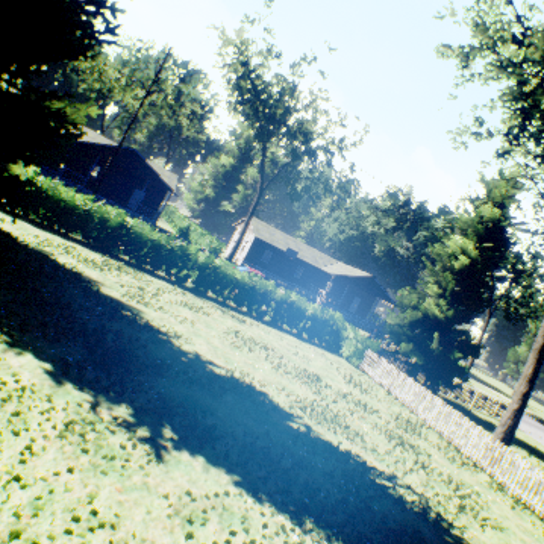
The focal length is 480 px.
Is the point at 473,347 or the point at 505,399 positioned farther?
the point at 505,399

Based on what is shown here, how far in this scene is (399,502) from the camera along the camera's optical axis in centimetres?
1150

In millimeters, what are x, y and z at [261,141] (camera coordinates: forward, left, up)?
(44025, 823, 11964)

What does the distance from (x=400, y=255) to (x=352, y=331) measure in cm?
4908

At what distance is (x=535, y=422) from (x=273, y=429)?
50.4 meters

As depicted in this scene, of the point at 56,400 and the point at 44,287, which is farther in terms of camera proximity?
the point at 44,287

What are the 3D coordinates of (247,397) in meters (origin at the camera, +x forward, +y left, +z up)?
(13.92, 0.61, -3.50)

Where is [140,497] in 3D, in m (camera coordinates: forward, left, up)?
(7.36, 1.85, -3.22)

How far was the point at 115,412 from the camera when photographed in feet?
31.2

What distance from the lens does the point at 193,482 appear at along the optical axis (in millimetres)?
8380

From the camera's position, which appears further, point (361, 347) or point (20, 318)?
point (361, 347)

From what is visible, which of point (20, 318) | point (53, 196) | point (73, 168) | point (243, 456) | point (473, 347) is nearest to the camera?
point (243, 456)

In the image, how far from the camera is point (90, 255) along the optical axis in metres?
23.1

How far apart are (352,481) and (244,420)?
9.54ft

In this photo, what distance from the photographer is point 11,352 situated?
996 centimetres

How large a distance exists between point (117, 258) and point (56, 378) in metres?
16.3

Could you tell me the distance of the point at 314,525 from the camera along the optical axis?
8.68 metres

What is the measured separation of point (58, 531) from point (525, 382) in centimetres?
1879

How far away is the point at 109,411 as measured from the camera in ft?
31.0

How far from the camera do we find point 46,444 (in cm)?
758

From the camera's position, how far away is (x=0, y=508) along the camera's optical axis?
5.97m

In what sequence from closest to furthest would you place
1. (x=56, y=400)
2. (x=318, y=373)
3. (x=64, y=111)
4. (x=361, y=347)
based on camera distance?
1. (x=56, y=400)
2. (x=64, y=111)
3. (x=318, y=373)
4. (x=361, y=347)

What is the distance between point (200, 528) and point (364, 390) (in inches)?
655
